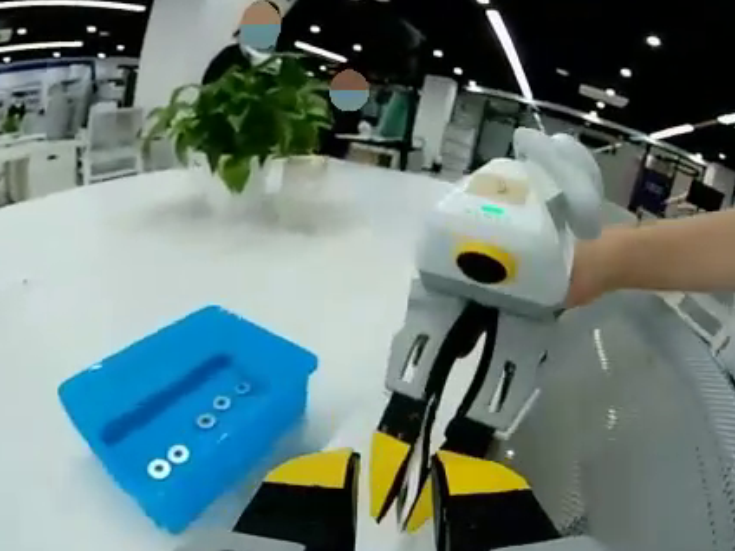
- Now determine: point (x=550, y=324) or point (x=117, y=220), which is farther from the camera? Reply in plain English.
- The farther one is point (x=117, y=220).
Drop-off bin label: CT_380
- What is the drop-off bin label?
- CT_380
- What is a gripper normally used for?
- It is normally used for grasping and moving objects.
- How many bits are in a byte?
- Eight bits
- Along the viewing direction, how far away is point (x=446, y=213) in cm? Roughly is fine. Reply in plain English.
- Approximately 14 centimeters.
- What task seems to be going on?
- Handling small rings with a gripper.
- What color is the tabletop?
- The tabletop is white.
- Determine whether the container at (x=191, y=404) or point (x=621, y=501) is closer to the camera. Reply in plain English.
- Point (x=621, y=501) is closer.
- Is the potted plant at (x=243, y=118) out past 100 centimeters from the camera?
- nope
